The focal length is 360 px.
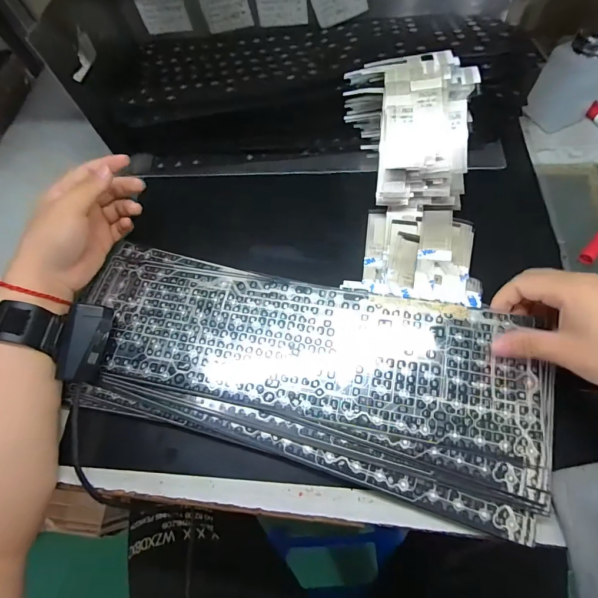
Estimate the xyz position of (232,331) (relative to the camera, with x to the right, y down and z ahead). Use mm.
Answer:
(-64, 31, 346)

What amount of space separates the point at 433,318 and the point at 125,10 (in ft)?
1.829

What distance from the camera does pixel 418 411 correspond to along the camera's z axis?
299 millimetres

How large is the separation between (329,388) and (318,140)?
31.2 cm

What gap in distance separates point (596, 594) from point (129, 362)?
1.371ft

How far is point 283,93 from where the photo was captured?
41.1 cm

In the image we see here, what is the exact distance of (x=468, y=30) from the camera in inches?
14.83

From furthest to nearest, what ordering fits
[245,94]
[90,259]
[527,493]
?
[245,94] → [90,259] → [527,493]

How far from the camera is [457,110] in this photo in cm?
34.0

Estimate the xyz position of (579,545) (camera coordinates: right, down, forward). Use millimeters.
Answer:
(208, 183, 268)

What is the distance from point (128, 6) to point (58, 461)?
1.831ft

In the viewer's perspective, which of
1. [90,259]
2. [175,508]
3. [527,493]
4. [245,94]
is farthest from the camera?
[175,508]

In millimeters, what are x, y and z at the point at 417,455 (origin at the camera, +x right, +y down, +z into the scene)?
(95, 125, 288)

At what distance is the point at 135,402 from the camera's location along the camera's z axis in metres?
0.337

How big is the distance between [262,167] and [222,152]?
5.3 centimetres

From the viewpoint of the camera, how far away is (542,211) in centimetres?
40.0

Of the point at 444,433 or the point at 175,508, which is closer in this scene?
the point at 444,433

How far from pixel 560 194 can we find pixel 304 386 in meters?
0.358

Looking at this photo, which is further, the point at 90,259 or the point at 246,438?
the point at 90,259

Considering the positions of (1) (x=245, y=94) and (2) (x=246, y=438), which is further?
(1) (x=245, y=94)

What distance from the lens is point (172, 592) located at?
482 mm

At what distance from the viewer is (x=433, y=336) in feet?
1.042

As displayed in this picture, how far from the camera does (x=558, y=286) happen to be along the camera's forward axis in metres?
0.268
